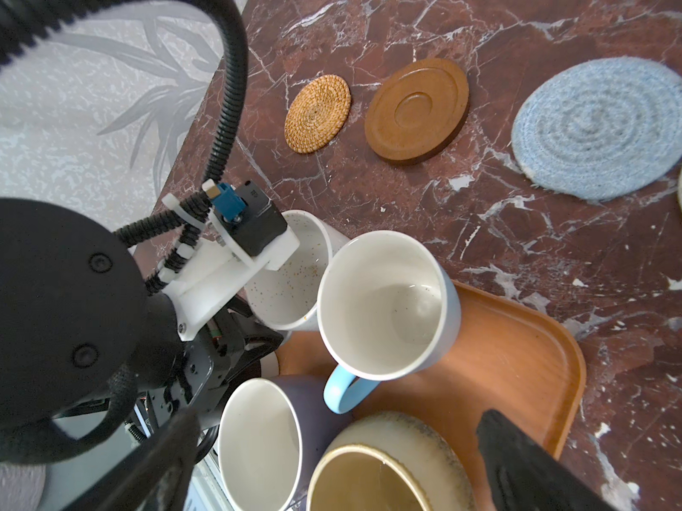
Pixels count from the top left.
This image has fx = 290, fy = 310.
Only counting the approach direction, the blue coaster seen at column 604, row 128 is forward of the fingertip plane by 17.0 cm.
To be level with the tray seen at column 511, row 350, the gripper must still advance 10.1 cm.
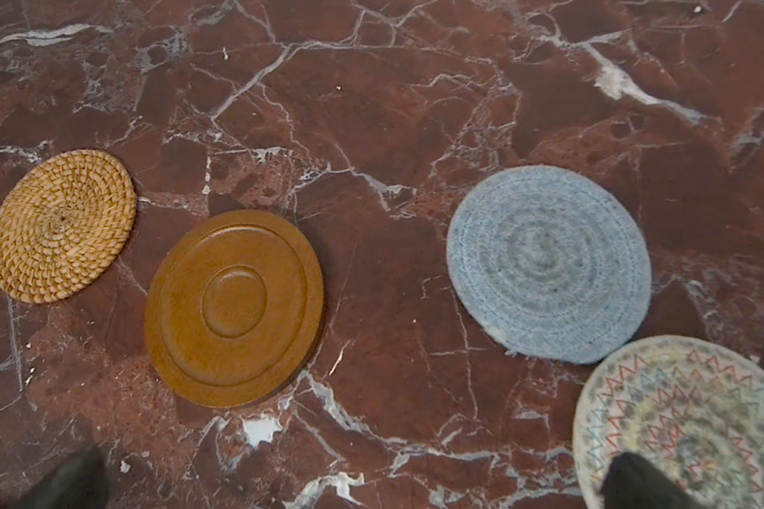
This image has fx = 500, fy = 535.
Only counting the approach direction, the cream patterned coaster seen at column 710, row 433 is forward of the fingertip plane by 9.6 cm.
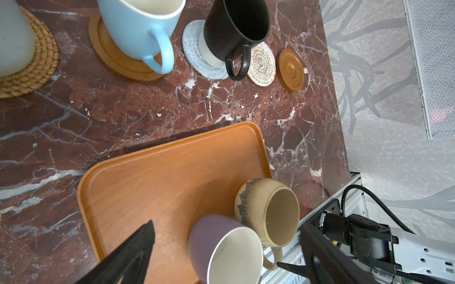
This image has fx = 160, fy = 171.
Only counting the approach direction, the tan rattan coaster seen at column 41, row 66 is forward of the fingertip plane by 14.1 cm.
